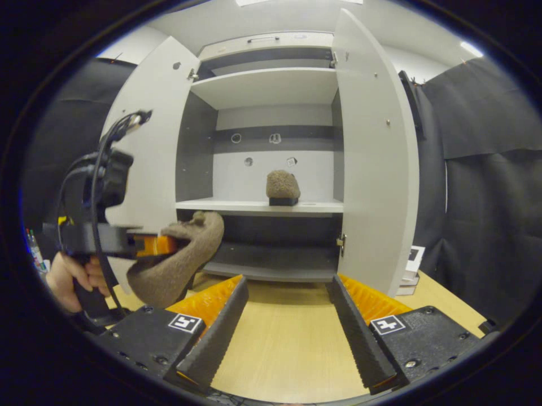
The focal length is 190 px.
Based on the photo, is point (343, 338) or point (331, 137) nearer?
point (343, 338)

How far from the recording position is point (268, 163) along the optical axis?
688 millimetres

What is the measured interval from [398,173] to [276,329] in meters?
0.415

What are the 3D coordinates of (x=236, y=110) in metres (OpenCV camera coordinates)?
(-0.162, -0.459, 0.688)

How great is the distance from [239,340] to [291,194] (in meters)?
0.383

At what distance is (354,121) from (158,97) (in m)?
0.473

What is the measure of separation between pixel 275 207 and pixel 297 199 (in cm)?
7.0

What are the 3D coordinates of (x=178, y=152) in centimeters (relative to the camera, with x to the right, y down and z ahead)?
(-27.9, -17.0, 47.2)

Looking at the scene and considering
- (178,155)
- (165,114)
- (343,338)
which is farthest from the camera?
(178,155)

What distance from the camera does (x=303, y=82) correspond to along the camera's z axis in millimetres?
448

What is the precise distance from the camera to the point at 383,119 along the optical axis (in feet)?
0.598

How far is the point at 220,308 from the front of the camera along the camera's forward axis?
95 mm

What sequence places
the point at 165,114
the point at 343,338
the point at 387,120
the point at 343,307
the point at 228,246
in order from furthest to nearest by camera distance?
the point at 228,246, the point at 165,114, the point at 343,338, the point at 387,120, the point at 343,307

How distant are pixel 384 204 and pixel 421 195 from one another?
0.939 meters

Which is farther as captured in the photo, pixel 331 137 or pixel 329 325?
pixel 331 137

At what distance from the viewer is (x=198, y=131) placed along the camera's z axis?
0.573 m

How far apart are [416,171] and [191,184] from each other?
60.0 centimetres

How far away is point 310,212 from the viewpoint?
628 millimetres

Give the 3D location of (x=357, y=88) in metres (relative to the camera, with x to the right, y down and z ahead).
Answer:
(0.153, -0.248, 0.245)

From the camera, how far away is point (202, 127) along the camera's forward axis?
0.599 m

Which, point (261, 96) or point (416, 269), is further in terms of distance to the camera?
point (261, 96)

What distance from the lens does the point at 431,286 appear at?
351mm

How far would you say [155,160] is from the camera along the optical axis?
0.369m
